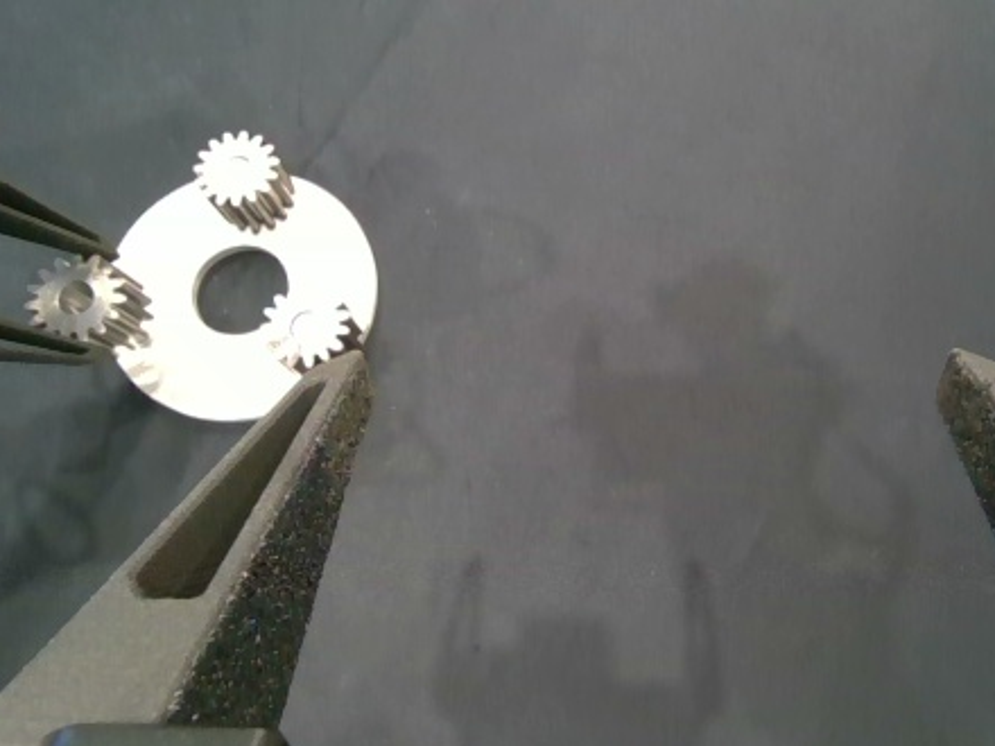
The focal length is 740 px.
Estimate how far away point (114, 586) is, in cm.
7.6
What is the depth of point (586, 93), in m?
0.42
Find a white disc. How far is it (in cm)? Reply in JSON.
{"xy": [211, 374], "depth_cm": 36.9}
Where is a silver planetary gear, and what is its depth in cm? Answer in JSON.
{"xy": [308, 331], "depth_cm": 36.9}
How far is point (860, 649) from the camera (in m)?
0.35
